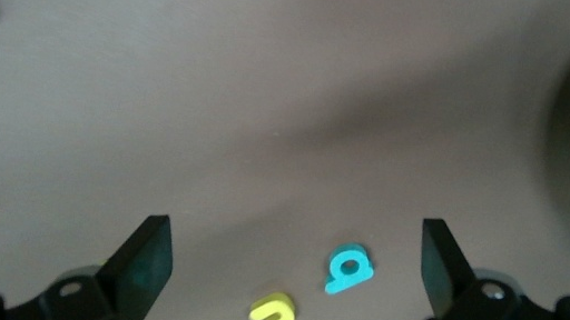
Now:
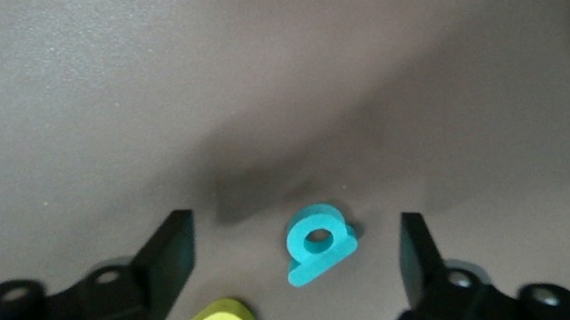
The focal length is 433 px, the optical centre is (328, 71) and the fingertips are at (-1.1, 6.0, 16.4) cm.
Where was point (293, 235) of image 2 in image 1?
[334, 261]
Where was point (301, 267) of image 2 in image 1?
[335, 281]
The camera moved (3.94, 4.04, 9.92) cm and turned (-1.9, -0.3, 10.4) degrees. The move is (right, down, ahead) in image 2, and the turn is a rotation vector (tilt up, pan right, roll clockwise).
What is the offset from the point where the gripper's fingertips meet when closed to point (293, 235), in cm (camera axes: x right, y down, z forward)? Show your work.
Match in image 1: (334, 261)
Lens distortion: small
Without the rotation = (334, 261) rotated by (1.9, 0.3, -10.4) degrees = (369, 240)
Parallax in x = 369 - 293 = 76 px
Pixels from centre = 369 - 328 = 41 px
Depth = (focal length * move right - pixels from centre * move ahead) / parallax = (433 * 3.94 - 41 * 9.92) / 76 = (1706.02 - 406.72) / 76 = 1299.3 / 76 = 17.1 cm
Right of the camera = (x - centre x) * depth / focal length = (293 - 328) * 17.1 / 433 = -1.4 cm
Down from the camera = (y - centre y) * depth / focal length = (235 - 71) * 17.1 / 433 = 6.5 cm
Offset = (right, down, depth) - fingertips = (-1.4, 6.5, 17.1) - (-1.1, 6.0, 16.4) = (-0.3, 0.5, 0.7) cm
Between the fingers? maybe
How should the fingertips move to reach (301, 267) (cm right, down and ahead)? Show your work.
Match in image 1: (335, 281)
Lens distortion: small
Without the rotation = (335, 281) rotated by (1.9, 0.3, -10.4) degrees = (373, 259)
Parallax in x = 373 - 301 = 72 px
Pixels from centre = 373 - 328 = 45 px
Depth = (focal length * move right - pixels from centre * move ahead) / parallax = (433 * 3.94 - 45 * 9.92) / 72 = (1706.02 - 446.4) / 72 = 1259.62 / 72 = 17.5 cm
Right of the camera = (x - centre x) * depth / focal length = (301 - 328) * 17.5 / 433 = -1.1 cm
Down from the camera = (y - centre y) * depth / focal length = (267 - 71) * 17.5 / 433 = 7.9 cm
Offset = (right, down, depth) - fingertips = (-1.1, 7.9, 17.5) - (-1.1, 6.0, 16.4) = (0.0, 1.9, 1.1) cm
Between the fingers? no
